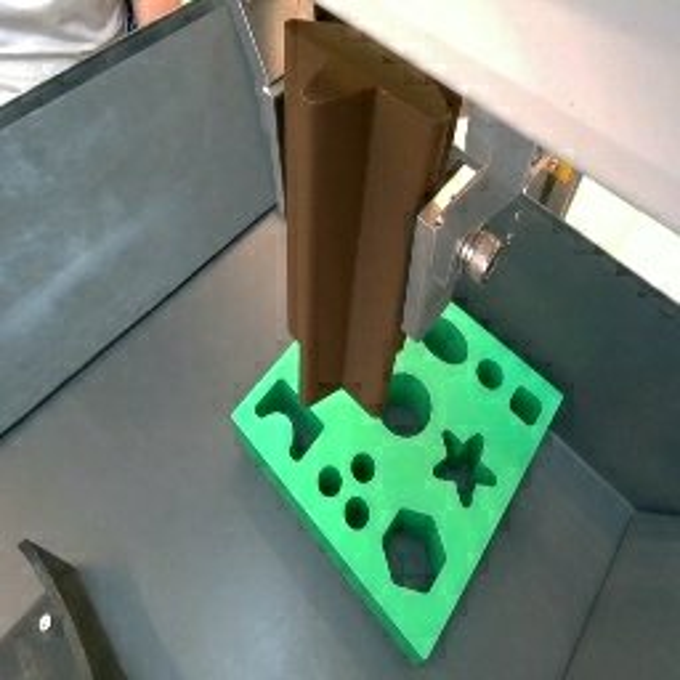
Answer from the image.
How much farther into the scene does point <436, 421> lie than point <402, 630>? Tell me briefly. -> That's about 76 mm.
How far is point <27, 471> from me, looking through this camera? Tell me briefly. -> 429 mm from the camera.
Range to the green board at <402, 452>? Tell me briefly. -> Estimated at 384 mm.
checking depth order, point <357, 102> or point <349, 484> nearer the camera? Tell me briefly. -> Point <357, 102> is nearer the lens.
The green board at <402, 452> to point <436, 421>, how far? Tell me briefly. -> My estimate is 43 mm.
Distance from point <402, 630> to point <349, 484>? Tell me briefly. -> 97 mm
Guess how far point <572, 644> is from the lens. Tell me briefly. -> The camera is 360 mm from point <572, 644>.
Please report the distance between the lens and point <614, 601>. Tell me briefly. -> Roughly 358 mm from the viewpoint.
